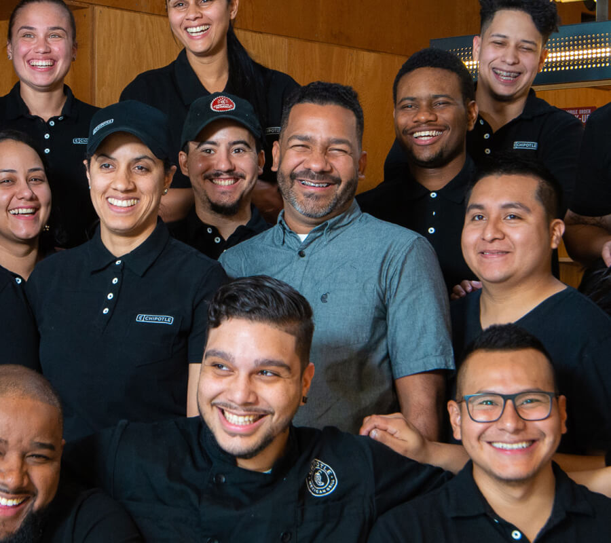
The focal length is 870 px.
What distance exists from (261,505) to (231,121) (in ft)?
4.56

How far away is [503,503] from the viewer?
5.90 feet

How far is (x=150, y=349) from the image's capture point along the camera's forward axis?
2080mm

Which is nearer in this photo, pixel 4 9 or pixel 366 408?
pixel 366 408

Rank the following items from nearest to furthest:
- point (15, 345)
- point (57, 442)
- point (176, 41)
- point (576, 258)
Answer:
point (57, 442) < point (15, 345) < point (576, 258) < point (176, 41)

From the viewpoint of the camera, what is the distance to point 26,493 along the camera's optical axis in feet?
5.48

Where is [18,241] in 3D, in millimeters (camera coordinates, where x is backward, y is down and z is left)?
(-2592, -88, 852)

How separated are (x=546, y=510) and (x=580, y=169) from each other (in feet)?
4.84

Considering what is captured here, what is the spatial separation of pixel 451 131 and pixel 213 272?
3.68 ft

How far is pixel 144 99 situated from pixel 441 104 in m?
1.03

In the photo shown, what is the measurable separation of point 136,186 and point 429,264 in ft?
2.55

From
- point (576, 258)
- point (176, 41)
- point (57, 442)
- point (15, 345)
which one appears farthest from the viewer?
point (176, 41)

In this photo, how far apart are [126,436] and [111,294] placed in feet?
1.34

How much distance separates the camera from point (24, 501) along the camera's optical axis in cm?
167

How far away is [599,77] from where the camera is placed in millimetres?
4531

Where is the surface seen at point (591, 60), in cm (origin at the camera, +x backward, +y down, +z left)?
(-456, -111, -150)

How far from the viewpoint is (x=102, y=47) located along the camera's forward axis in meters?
4.34

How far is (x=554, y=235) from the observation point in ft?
7.38

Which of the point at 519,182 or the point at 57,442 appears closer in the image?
the point at 57,442

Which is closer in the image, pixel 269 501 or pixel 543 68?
pixel 269 501

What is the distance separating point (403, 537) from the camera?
1.75m

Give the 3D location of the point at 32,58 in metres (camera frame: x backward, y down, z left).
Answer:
(-3.00, -0.73, 0.94)

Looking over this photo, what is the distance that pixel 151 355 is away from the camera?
2.08m
